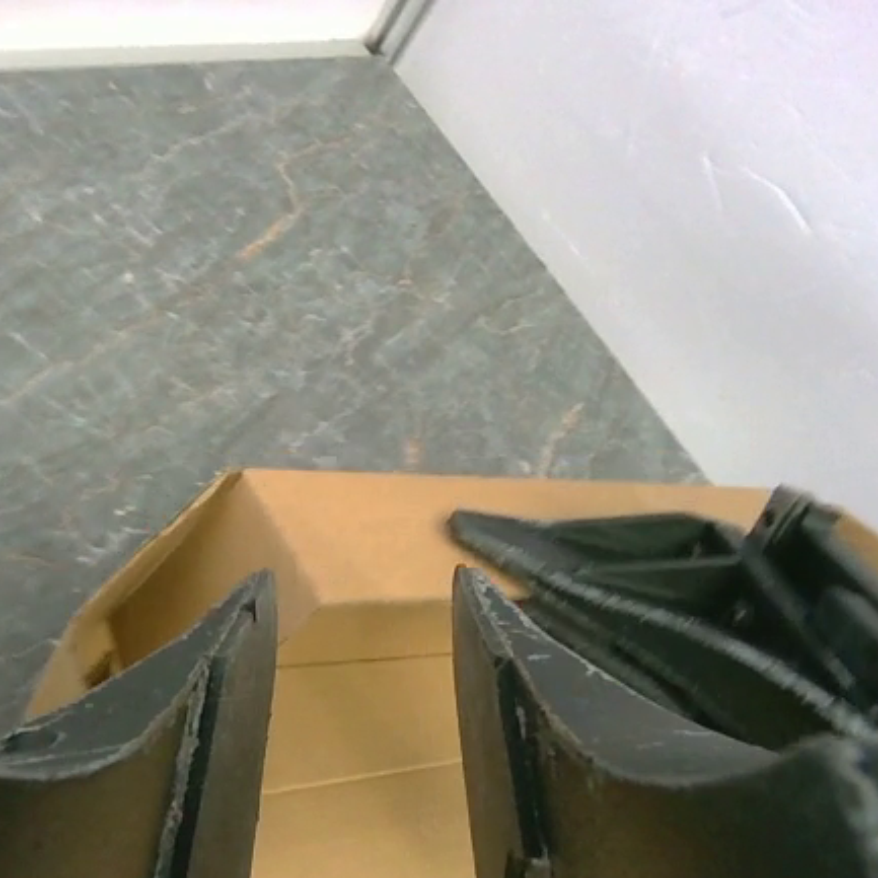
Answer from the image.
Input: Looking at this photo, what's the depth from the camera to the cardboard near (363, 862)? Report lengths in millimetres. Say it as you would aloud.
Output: Three hundred seventy-three millimetres
